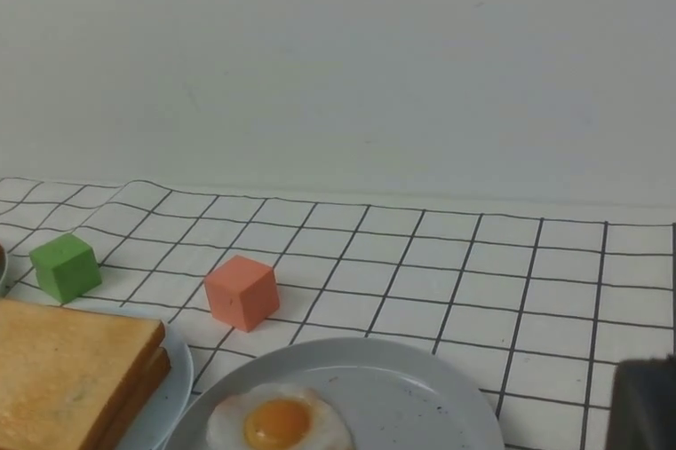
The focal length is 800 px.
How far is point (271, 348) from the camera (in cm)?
53.8
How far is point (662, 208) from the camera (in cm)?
62.1
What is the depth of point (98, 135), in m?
0.75
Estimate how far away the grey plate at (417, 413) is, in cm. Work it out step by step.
True size ≈ 18.3 cm
Edges: (172, 433), (500, 433)
Size in the image = 500 - 172 = 328 px
Depth = focal length * true size / size in the image = 800 * 18.3 / 328 = 44.6 cm
